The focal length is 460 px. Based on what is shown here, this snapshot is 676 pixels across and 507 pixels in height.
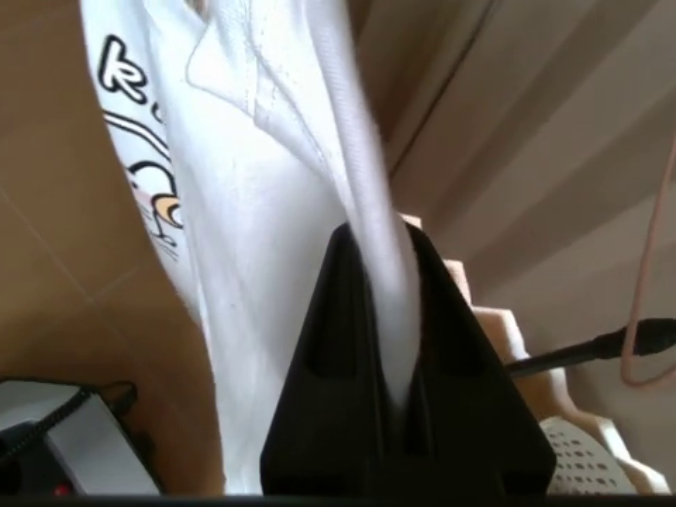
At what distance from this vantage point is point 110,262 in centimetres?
110.1

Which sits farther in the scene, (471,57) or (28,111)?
(28,111)

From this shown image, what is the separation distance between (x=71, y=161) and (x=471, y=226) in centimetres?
103.3

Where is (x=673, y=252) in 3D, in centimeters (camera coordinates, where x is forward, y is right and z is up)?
(78.2, 59.3, 0.1)

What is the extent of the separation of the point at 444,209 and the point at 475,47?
446 millimetres

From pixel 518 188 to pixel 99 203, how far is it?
100.0cm

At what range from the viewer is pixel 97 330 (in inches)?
41.10

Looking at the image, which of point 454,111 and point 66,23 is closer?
point 454,111

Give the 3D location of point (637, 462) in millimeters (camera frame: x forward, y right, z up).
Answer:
(1166, 789, -552)

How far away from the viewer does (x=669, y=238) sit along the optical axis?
0.77 metres

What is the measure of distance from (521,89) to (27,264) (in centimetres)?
112.5

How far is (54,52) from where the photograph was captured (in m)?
1.24

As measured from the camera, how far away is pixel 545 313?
1.12 meters

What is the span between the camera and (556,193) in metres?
0.89

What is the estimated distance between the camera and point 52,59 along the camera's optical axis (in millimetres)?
1235

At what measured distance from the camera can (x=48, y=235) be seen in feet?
3.55

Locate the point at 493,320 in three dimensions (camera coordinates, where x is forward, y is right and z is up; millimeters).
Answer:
(1237, 428, -184)

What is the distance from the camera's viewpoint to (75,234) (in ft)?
3.61

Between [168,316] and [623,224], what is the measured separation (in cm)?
99.5

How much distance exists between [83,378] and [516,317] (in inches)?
42.37
